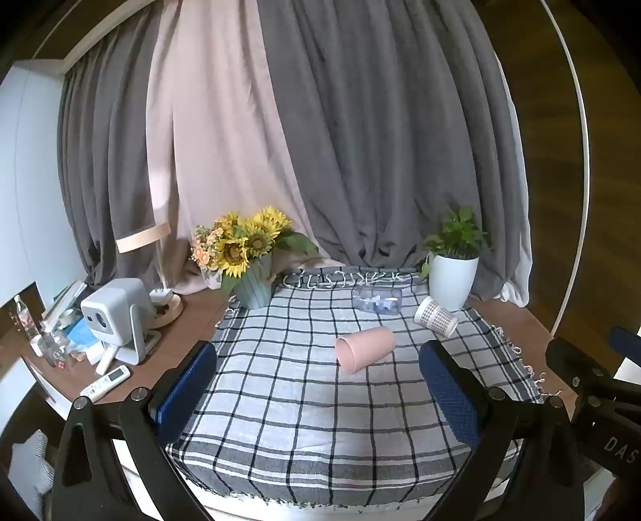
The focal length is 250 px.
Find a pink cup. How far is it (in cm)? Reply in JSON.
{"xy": [365, 348], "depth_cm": 42.3}
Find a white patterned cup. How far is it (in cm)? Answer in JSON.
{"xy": [436, 317], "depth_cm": 49.3}
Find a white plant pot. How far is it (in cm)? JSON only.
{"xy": [452, 281], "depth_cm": 54.6}
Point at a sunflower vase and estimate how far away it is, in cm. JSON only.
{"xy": [251, 287], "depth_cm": 64.5}
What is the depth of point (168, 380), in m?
0.071
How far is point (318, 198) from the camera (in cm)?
69.3
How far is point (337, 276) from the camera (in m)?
0.763
